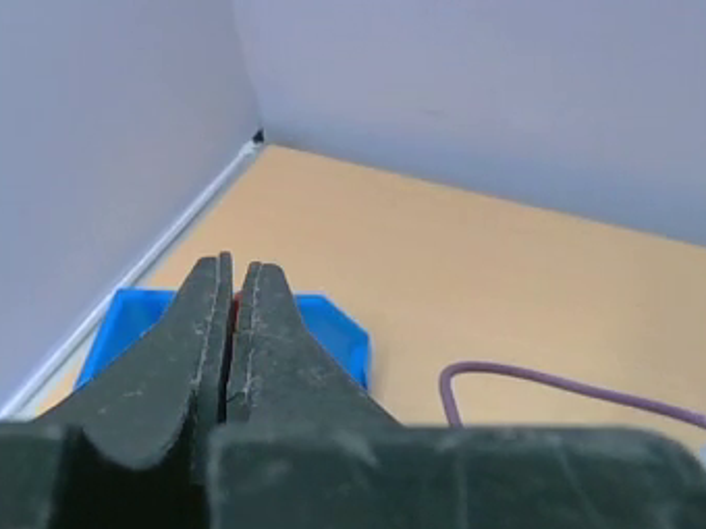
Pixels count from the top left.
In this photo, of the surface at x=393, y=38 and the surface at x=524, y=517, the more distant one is the surface at x=393, y=38.
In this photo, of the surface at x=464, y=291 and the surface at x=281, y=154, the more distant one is the surface at x=281, y=154.
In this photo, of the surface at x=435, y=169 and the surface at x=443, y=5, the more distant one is the surface at x=435, y=169.
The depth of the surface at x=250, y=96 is 106.9cm.
